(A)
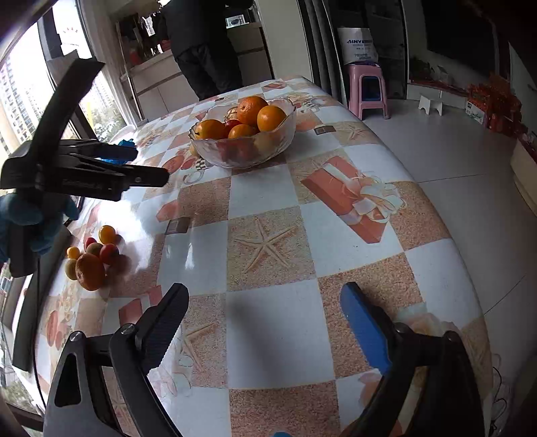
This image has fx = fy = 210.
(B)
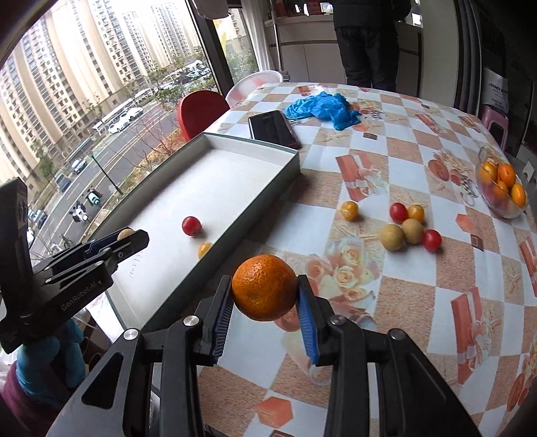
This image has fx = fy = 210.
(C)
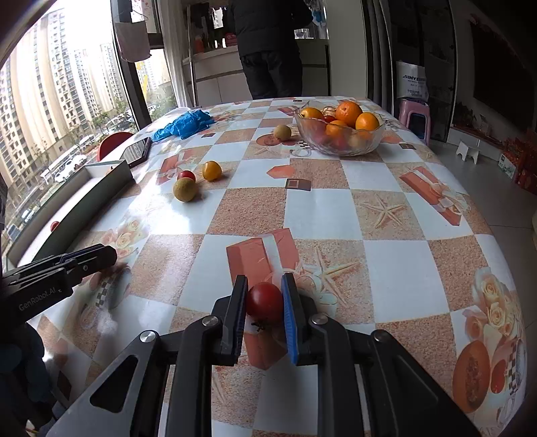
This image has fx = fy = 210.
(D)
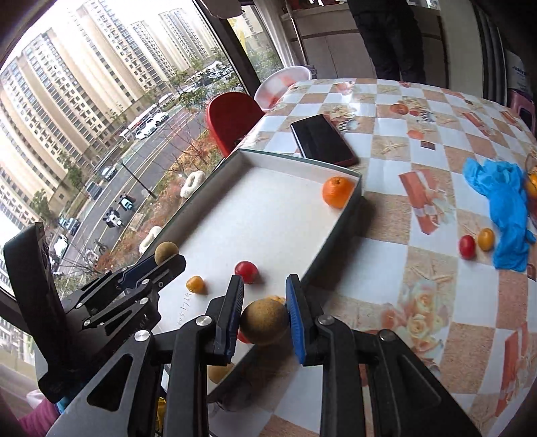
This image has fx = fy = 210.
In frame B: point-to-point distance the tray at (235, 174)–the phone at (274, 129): 5.1 in.
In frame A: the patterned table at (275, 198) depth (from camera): 7.1 in.
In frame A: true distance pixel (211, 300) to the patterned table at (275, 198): 4.0 in.
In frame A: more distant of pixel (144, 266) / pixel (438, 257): Pixel (144, 266).
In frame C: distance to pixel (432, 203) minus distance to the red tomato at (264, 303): 2.3 in.
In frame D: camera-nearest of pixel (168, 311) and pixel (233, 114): Pixel (168, 311).
